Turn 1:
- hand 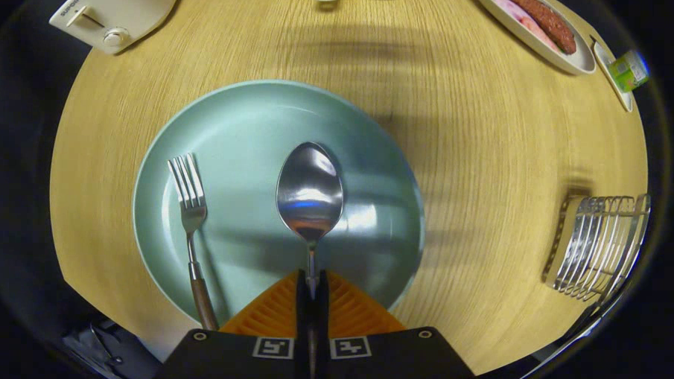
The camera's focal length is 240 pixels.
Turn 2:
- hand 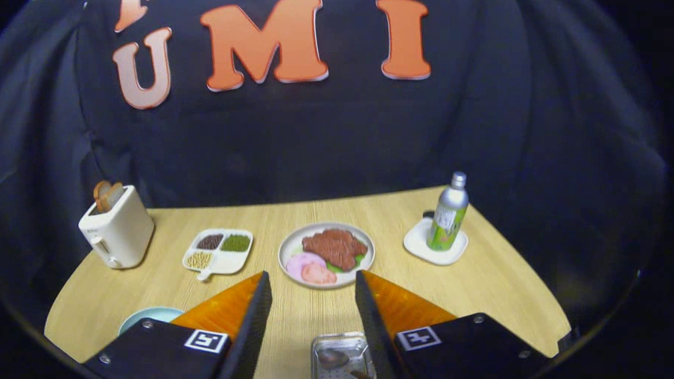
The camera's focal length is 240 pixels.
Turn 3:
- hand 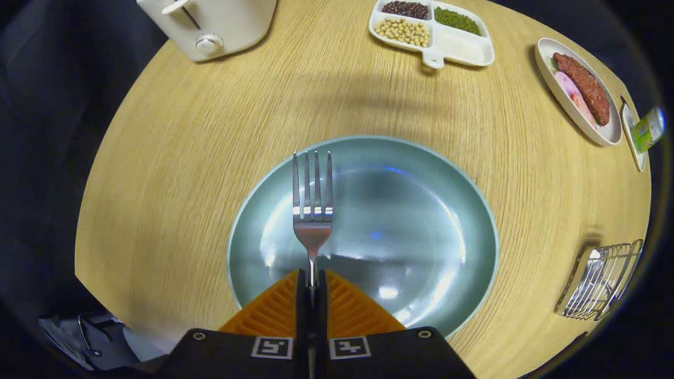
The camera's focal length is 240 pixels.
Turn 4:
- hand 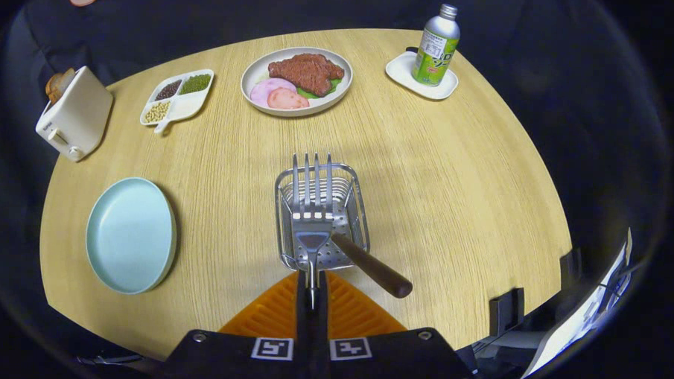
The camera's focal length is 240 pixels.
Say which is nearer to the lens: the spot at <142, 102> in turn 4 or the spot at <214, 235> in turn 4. The spot at <214, 235> in turn 4
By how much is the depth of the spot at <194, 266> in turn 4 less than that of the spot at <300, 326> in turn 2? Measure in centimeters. 7.6cm
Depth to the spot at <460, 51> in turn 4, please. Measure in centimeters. 58.1cm
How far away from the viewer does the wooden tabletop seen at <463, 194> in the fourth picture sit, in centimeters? 30.7cm
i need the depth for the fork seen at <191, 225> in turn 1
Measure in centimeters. 16.2cm
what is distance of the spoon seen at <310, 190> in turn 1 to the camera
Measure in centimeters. 15.2cm
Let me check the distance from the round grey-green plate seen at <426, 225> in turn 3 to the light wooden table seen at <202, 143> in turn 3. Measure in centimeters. 25.2cm
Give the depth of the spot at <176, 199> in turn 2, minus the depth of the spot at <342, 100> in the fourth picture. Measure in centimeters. 44.0cm
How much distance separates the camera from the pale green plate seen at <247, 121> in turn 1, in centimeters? 16.3cm
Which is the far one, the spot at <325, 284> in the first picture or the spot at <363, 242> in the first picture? The spot at <363, 242> in the first picture
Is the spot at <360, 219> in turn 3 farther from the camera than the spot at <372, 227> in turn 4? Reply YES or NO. NO
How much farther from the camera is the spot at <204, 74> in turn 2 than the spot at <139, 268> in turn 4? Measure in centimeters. 30.2cm
